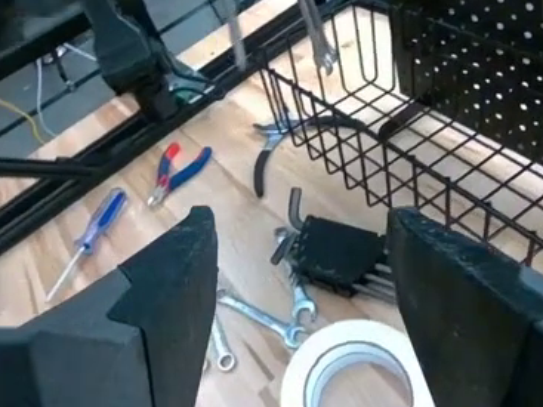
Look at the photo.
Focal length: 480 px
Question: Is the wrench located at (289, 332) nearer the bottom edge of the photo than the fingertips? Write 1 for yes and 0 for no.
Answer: 1

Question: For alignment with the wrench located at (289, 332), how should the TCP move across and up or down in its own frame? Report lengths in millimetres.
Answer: right by 15, down by 261

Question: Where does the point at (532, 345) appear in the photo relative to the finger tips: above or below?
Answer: below

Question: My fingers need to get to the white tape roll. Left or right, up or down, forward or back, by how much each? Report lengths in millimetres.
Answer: right by 62, down by 229, forward by 209

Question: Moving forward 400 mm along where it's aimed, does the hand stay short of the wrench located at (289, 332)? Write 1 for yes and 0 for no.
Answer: 0

